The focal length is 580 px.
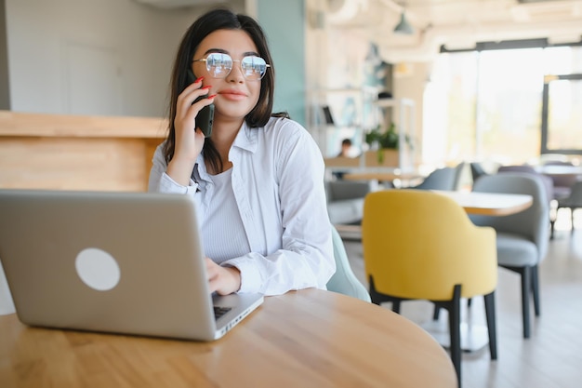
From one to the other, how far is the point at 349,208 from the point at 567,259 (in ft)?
7.67

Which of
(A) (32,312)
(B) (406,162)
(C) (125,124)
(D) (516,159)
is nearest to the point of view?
(A) (32,312)

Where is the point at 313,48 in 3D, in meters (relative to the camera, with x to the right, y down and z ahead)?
(0.32, -2.05, 8.22)

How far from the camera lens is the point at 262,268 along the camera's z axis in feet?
4.27

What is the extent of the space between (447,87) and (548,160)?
10.3ft

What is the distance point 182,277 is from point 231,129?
0.74m

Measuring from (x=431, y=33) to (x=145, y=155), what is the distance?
24.7 ft

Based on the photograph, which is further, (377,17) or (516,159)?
(516,159)

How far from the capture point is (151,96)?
30.8 ft

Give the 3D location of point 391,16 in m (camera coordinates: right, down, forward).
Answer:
(1.82, -3.20, 10.49)

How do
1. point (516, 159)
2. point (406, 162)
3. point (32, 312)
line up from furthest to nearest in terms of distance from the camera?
point (516, 159)
point (406, 162)
point (32, 312)

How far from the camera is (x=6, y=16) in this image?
21.2 ft

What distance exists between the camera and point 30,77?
6902mm

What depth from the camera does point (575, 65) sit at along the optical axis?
36.3 ft

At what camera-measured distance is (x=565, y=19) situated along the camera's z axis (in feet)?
30.9

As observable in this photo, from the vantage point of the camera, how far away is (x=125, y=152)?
13.1ft

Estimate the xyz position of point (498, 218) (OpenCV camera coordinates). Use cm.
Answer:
(143, 17, 401)

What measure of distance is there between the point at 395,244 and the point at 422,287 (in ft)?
0.82

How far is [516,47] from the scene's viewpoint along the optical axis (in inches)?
458

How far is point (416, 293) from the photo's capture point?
2.87 m

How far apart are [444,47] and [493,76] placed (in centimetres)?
119

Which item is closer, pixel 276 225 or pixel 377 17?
pixel 276 225
